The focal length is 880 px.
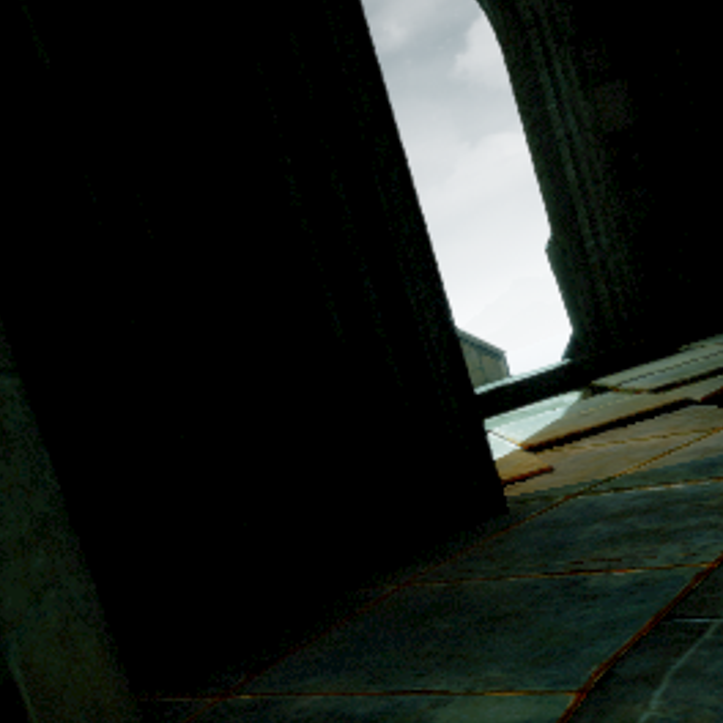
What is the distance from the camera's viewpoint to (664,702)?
1.51 m

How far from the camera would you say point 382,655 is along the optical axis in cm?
214

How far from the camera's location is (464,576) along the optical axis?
2.70 metres

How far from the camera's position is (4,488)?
4.95ft

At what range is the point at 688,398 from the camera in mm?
4865

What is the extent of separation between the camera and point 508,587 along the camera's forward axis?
2456 millimetres

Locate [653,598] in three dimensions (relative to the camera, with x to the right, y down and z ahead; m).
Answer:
(0.62, 0.54, 2.06)

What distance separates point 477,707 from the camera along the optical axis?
1.67 metres

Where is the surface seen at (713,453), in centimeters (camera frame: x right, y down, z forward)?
(121, 37, 351)

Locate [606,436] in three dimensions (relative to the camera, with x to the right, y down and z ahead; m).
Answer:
(1.14, 0.41, 4.69)

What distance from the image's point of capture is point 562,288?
9.51m

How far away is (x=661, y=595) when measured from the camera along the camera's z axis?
6.78 ft
